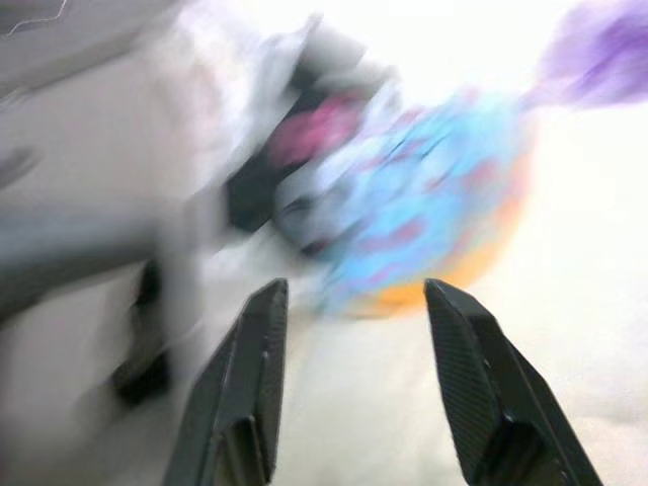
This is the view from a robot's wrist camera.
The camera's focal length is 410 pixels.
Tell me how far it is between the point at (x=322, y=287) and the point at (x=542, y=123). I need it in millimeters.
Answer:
About 184 millimetres, straight-line.
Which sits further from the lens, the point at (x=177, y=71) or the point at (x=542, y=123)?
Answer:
The point at (x=177, y=71) is more distant.
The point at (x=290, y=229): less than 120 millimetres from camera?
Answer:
nope
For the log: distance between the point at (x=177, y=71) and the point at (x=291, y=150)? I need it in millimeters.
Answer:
About 157 millimetres apart.
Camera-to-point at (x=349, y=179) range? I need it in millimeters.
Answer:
Its depth is about 277 millimetres.
